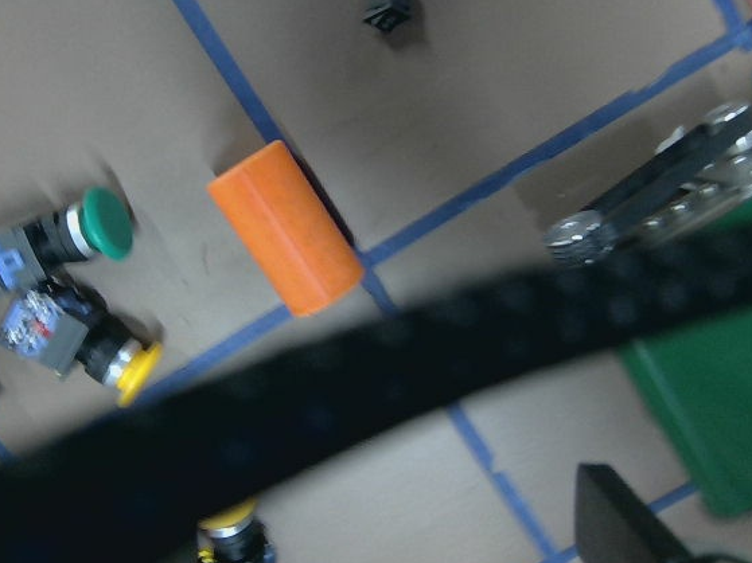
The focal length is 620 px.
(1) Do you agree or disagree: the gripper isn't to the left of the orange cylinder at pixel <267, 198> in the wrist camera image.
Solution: agree
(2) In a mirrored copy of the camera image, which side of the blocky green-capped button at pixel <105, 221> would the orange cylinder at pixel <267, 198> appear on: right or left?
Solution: left
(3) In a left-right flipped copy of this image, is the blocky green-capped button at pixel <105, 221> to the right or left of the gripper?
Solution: right
